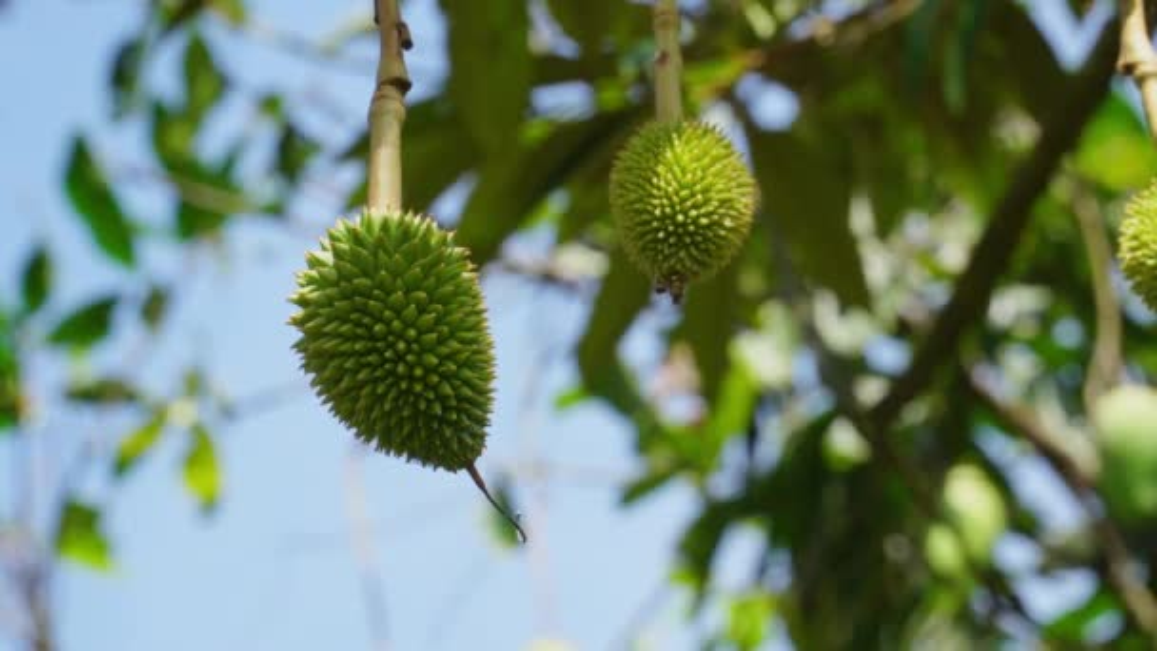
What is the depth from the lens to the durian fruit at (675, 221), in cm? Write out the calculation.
Edges: (679, 120), (679, 301)
Real size across the line of sight ~ 12.0 cm
Size in pixels = 301 - 120 = 181 px
Focal length ~ 1360 px
Distance from the camera = focal length * real size / size in pixels = 1360 * 12.0 / 181 = 90.2 cm
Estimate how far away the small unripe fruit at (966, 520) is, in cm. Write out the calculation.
Edges: (984, 470), (948, 577)
Real size across the line of sight ~ 15.0 cm
Size in pixels = sqrt((984 - 948)**2 + (577 - 470)**2) = 113 px
Distance from the camera = focal length * real size / size in pixels = 1360 * 15.0 / 113 = 180.5 cm
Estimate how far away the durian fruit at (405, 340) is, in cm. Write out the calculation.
Edges: (394, 211), (394, 457)
Real size across the line of sight ~ 14.0 cm
Size in pixels = 457 - 211 = 246 px
Distance from the camera = focal length * real size / size in pixels = 1360 * 14.0 / 246 = 77.4 cm
